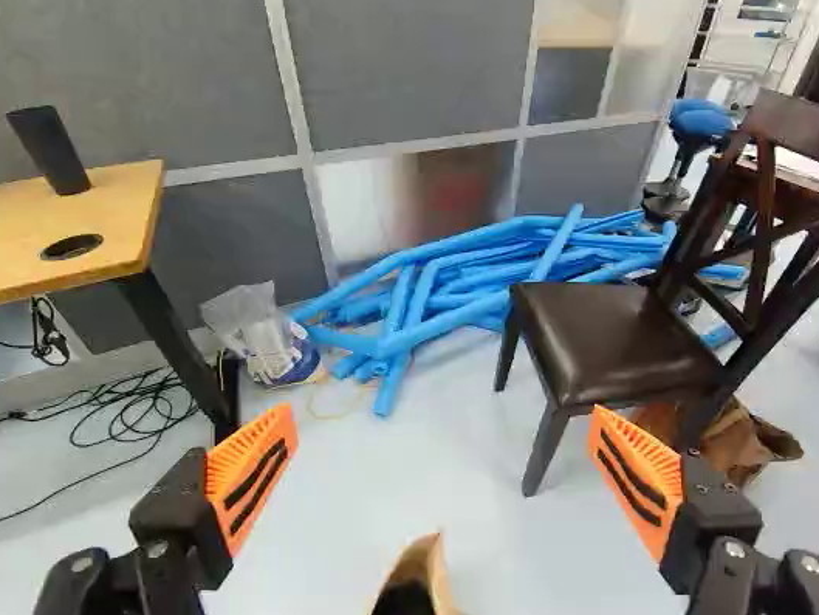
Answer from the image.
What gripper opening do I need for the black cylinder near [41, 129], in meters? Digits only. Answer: 0.084
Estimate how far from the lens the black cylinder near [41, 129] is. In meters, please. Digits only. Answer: 0.709
